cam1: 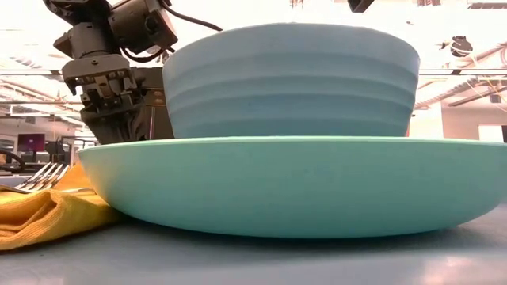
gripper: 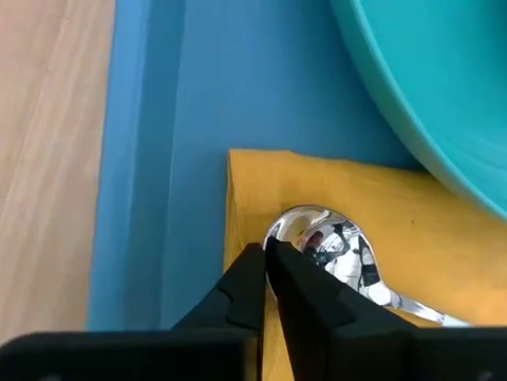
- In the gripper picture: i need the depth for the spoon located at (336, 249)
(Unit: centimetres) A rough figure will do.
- Looking through the camera, the spoon located at (336, 249) is about 11 cm away.
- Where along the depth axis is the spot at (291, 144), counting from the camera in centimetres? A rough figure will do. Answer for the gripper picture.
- The spot at (291, 144) lies at roughly 13 cm from the camera.
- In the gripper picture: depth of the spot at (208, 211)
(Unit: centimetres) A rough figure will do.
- Looking through the camera, the spot at (208, 211) is about 11 cm away.
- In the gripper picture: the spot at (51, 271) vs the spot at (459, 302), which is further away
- Of the spot at (51, 271) and the spot at (459, 302), the more remote from the camera is the spot at (459, 302).
